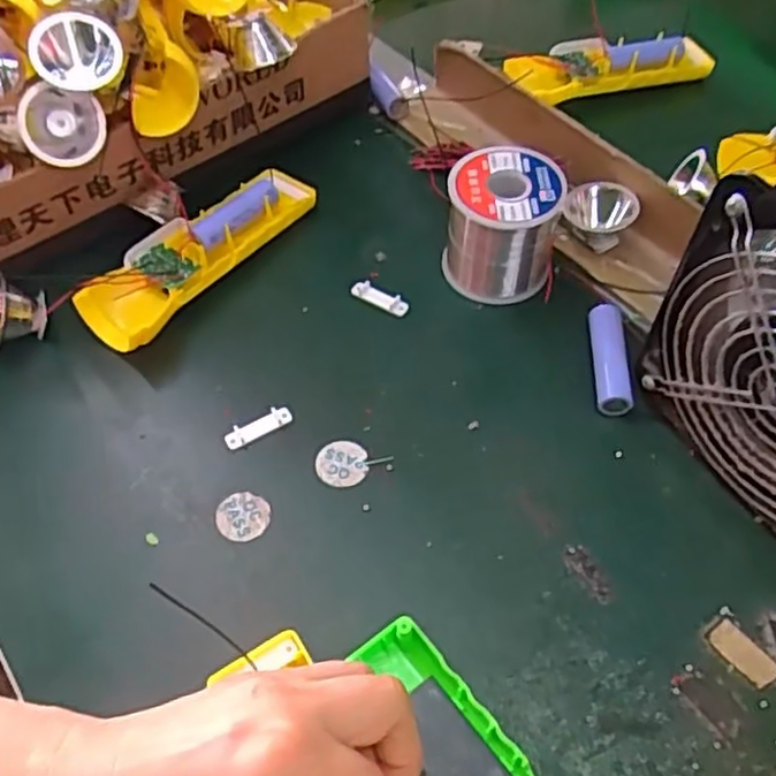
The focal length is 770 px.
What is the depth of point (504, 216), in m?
0.43
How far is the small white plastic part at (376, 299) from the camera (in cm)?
46.6
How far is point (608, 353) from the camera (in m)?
0.42
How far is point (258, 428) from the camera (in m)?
0.41
